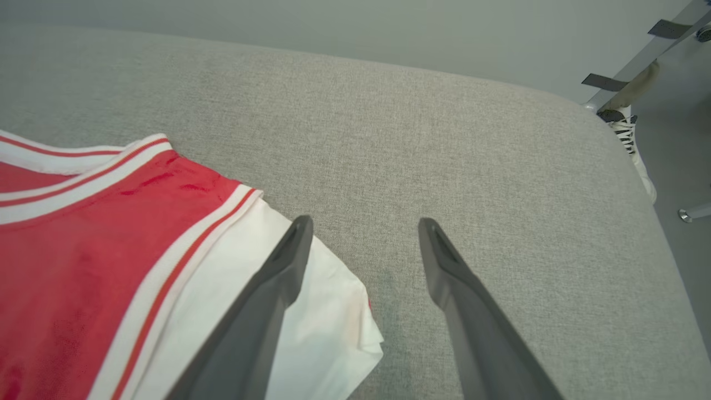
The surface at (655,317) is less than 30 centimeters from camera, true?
Yes.
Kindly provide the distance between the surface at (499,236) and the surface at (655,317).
12.0 centimeters.
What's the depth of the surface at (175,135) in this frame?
18.3 centimeters.
